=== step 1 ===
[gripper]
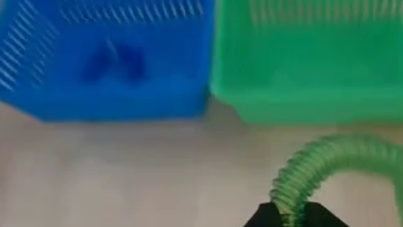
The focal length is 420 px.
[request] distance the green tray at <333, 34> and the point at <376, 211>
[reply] 6 inches
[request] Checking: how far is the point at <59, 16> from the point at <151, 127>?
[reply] 5 inches
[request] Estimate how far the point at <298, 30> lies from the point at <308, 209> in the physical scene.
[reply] 10 inches
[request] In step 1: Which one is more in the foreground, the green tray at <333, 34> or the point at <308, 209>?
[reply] the point at <308, 209>
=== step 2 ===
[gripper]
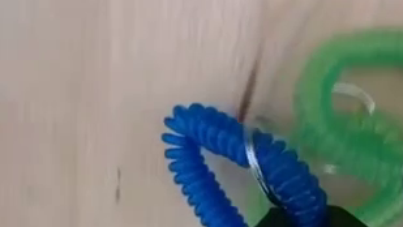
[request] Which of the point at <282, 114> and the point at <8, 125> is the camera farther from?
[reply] the point at <8, 125>
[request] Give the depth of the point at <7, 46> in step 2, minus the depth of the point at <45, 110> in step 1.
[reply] -6 inches
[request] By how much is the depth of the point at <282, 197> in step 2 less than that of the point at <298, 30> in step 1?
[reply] 9 inches
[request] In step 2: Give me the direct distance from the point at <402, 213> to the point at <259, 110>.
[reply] 2 inches
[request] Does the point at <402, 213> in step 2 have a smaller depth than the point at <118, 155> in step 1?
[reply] yes
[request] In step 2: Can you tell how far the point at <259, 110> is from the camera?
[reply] 5 inches
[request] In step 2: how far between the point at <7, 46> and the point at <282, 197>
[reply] 4 inches
